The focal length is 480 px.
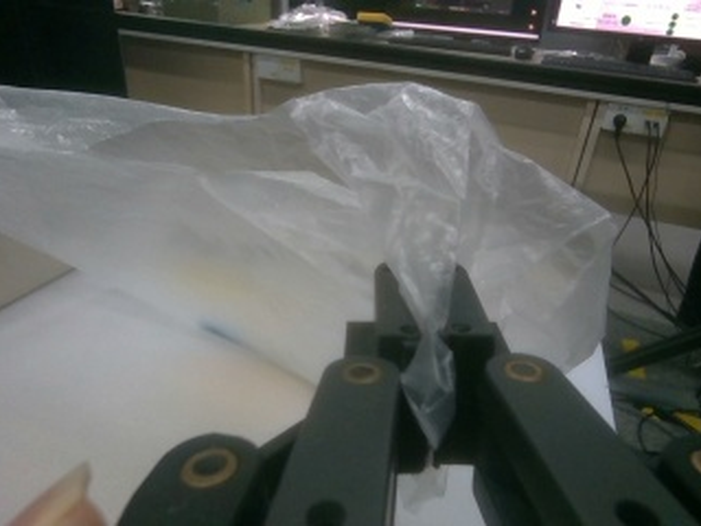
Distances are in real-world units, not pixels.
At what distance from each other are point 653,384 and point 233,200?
150.2 cm

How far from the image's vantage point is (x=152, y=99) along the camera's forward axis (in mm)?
2090

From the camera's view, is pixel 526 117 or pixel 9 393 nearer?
pixel 9 393

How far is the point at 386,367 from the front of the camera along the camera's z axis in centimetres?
7.4

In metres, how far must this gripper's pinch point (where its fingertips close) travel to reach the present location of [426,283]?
0.015

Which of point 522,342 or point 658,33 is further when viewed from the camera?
point 658,33

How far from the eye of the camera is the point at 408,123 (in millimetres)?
145

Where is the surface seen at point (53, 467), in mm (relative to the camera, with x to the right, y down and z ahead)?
(-182, 126, 299)

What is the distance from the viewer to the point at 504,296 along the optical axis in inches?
6.12

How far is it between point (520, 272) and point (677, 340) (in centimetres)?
135.4

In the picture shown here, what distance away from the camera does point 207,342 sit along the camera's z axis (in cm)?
40.4

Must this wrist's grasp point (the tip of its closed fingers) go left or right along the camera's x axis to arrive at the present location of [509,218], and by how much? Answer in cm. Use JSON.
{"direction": "right", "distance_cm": 3.9}

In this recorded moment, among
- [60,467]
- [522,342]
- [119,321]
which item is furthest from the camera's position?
[119,321]

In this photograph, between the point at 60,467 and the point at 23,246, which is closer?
the point at 60,467

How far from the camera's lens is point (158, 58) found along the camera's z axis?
6.447ft

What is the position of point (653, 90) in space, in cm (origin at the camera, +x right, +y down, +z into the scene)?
(71.0, -40.2, 107.3)

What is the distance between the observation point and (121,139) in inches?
7.01

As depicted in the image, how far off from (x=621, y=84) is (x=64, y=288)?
1.212 metres

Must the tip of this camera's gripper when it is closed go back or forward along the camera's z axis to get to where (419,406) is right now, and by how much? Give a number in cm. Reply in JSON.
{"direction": "back", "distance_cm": 3.2}

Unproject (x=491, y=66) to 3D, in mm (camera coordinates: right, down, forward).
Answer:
(389, -538, 1285)

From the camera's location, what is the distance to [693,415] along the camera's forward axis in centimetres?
121.2

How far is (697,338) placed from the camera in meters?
1.185

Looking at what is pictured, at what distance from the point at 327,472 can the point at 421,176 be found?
0.095 meters

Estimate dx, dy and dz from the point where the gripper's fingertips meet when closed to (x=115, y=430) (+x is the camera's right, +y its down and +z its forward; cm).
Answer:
(-17.2, 10.4, 21.3)

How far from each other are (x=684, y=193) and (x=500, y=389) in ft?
5.718

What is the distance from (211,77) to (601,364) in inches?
74.42

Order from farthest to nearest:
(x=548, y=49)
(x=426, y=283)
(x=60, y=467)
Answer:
(x=548, y=49)
(x=60, y=467)
(x=426, y=283)
